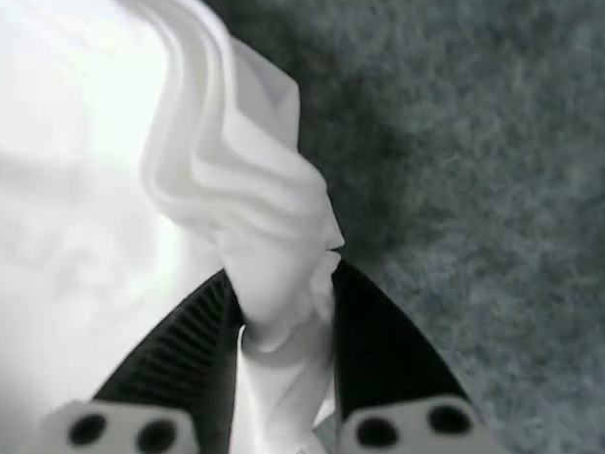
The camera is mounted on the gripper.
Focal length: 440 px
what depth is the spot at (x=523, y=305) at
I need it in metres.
0.124 metres.
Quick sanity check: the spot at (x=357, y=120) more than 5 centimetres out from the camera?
Yes.
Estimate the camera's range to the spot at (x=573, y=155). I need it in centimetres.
10.5 centimetres.
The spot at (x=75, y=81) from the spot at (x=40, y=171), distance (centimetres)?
3.1 centimetres.
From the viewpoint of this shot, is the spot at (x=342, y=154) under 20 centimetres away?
Yes.
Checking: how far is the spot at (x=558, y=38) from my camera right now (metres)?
0.095 metres.
